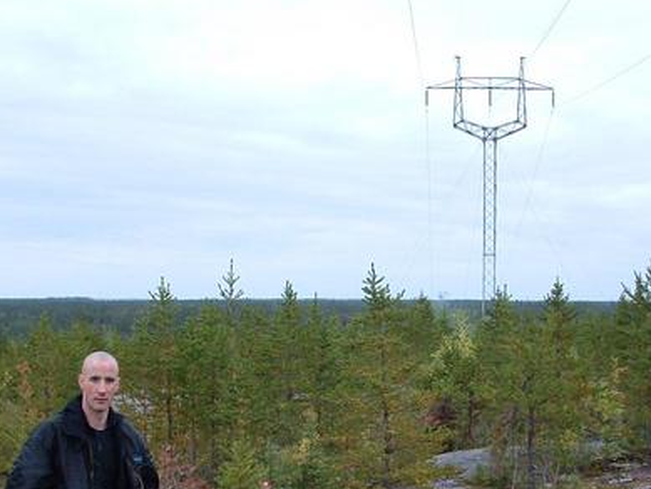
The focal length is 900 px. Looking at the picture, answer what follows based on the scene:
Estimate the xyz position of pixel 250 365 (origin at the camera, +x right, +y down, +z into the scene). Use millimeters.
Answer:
(-3574, 5773, 42276)

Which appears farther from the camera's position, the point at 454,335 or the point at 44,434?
the point at 454,335

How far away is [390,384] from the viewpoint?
23552 mm

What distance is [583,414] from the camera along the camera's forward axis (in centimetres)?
3277

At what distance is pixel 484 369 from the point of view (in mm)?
39457

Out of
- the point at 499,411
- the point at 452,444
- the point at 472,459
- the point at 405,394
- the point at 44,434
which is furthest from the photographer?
the point at 452,444

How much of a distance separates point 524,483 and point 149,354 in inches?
633

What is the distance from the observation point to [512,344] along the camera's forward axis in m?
31.3

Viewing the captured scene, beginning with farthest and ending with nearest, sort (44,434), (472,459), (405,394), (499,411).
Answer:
(472,459) > (499,411) > (405,394) > (44,434)

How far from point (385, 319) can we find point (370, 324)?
0.78 m

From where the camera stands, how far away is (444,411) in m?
50.0

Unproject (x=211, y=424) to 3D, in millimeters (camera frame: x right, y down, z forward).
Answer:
(-4925, 7793, 38394)

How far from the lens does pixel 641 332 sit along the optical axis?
33.1 meters

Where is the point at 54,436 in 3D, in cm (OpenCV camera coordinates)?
(-190, 134, 621)

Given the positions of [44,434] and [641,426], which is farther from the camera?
[641,426]

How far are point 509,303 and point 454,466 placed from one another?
9579 mm

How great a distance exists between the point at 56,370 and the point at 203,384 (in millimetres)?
10721

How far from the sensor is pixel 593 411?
39251 mm

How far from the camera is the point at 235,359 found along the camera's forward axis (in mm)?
40440

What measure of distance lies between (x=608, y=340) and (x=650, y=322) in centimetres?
1992

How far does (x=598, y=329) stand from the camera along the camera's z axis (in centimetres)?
5758

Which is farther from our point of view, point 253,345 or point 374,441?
point 253,345

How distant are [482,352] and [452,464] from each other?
5.86 metres
